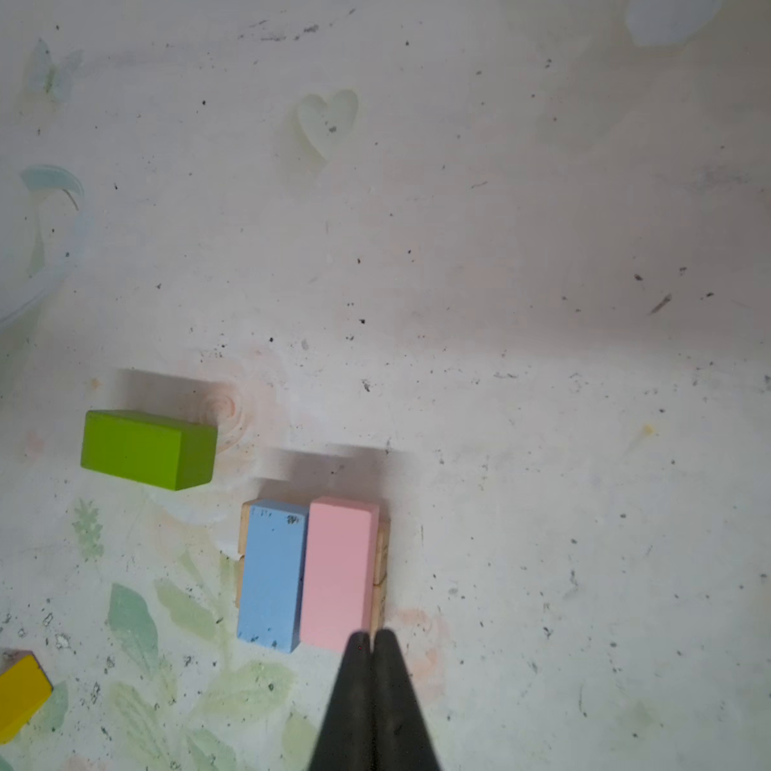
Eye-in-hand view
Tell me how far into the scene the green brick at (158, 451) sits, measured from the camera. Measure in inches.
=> ~8.5 inches
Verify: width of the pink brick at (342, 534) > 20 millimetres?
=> yes
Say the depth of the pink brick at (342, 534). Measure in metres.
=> ~0.190 metres
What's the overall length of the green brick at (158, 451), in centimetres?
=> ~6.7 centimetres
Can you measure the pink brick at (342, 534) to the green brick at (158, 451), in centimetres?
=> ~10.2 centimetres
